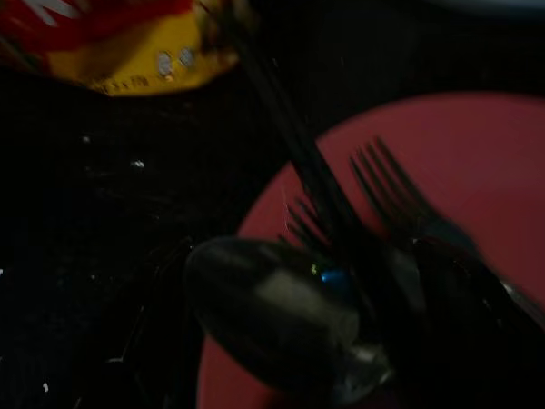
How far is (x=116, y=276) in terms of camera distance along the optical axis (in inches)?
5.37

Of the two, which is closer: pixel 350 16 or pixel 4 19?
pixel 4 19

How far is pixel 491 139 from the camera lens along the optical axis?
0.151m

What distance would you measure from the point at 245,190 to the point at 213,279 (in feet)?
0.222

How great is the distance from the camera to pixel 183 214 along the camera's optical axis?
150 millimetres

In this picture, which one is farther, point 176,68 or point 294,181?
point 176,68

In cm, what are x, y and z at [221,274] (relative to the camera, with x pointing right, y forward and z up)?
(-1.3, 9.4, -1.7)

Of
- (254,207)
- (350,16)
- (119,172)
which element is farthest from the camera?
(350,16)

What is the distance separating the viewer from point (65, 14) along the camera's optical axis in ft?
0.469

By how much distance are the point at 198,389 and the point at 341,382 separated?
0.124 ft

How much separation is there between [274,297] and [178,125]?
111mm

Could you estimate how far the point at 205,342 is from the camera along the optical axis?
10.2 cm

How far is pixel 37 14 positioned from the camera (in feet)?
0.465

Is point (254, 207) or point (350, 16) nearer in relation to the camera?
point (254, 207)

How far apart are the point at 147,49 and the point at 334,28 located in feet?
0.373

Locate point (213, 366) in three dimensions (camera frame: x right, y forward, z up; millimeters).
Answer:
(-16, 101, -44)

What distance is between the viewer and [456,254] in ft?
0.297

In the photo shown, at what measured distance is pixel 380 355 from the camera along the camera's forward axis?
92mm

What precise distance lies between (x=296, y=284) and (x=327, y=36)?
17.1cm

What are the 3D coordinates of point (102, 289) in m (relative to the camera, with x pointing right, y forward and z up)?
(-0.061, 0.134, -0.031)

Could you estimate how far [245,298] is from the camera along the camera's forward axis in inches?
3.58

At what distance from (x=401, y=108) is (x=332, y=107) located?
0.130ft

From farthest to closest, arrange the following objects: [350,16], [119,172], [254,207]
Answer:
[350,16] → [119,172] → [254,207]
